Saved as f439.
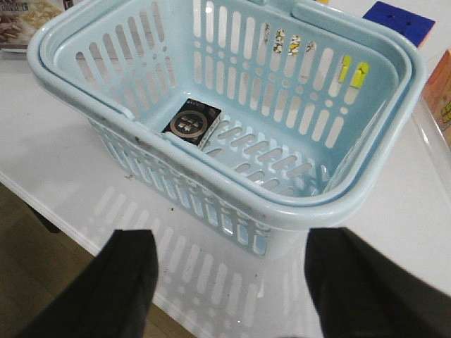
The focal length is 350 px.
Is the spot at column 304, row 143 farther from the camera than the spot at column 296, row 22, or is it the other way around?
The spot at column 304, row 143 is the farther one.
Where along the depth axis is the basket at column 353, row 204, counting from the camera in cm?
Around 22.3 centimetres.
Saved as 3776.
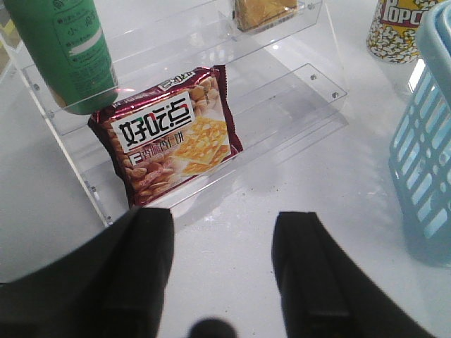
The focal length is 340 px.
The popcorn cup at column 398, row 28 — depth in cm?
It's roughly 51.0 centimetres from the lens.
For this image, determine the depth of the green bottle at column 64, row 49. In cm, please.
Roughly 29.0 centimetres from the viewpoint.
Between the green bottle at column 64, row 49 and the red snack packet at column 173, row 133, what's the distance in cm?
Roughly 12.2 centimetres in a straight line.
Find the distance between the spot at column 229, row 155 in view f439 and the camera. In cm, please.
Maybe 46.1 centimetres.
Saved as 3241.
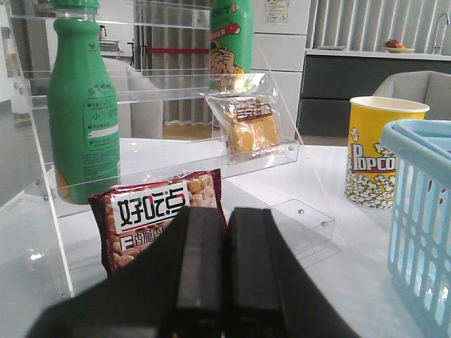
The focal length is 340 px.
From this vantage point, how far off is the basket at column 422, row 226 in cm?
It's about 33.9 centimetres away.
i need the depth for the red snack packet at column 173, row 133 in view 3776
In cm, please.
Estimated at 35.3 centimetres.
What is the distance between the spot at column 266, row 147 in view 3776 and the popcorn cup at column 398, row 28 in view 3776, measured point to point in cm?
I get 27.0 centimetres.
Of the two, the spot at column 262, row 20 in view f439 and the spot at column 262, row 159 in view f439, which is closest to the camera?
The spot at column 262, row 20 in view f439 is the nearer one.
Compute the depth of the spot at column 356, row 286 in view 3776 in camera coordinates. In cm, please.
That's 7.9 centimetres.
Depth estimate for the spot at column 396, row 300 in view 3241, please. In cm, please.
39.0 centimetres.
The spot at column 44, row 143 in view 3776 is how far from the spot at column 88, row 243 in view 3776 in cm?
The distance is about 42.4 centimetres.
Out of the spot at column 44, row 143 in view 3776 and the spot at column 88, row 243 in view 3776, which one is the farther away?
It's the spot at column 44, row 143 in view 3776.
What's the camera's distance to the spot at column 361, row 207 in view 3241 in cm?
It's 60.2 centimetres away.
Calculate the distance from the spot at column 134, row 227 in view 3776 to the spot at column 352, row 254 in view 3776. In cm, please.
Best guess: 32.4 centimetres.
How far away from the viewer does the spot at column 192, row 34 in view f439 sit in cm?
45.1 centimetres.
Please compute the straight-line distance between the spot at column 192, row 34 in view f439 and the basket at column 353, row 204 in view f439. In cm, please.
About 32.2 centimetres.
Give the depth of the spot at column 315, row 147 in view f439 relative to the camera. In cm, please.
Estimated at 45.4 centimetres.
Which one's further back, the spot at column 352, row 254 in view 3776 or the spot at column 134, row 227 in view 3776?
Looks like the spot at column 352, row 254 in view 3776.
